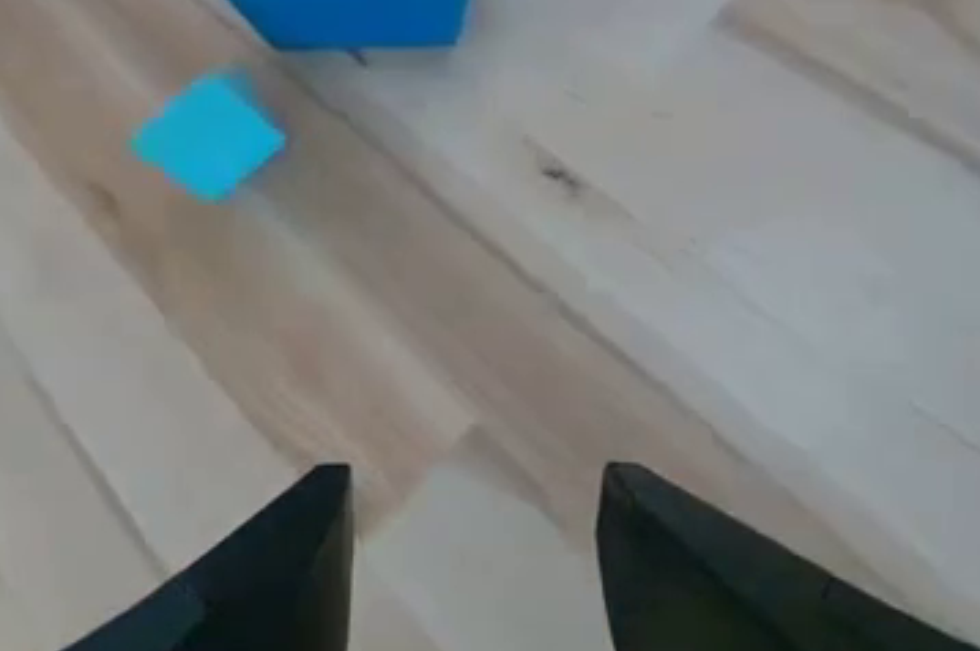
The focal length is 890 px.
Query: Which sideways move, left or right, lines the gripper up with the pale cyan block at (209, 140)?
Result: left
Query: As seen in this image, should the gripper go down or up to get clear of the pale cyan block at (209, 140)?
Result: down
